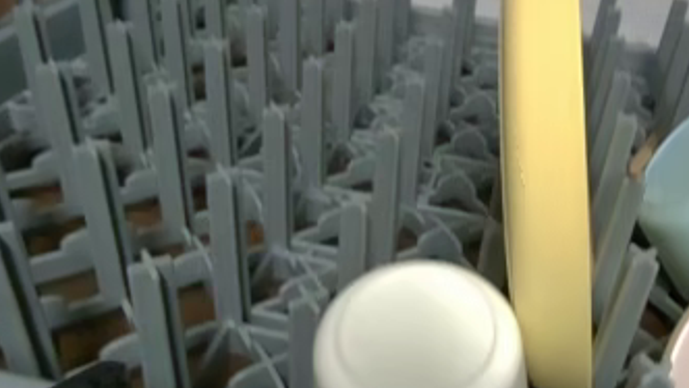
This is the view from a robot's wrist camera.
camera range to pixel <7, 262> - 9.3 inches
depth at pixel <108, 326> - 12.4 inches
pixel <679, 372> depth - 8.2 inches
far object pixel <370, 23> vs pixel <378, 252> - pixel <370, 23>
distance between pixel <185, 212> and pixel <679, 372> - 9.5 inches
d(pixel <7, 262>, pixel <378, 252>) - 6.2 inches
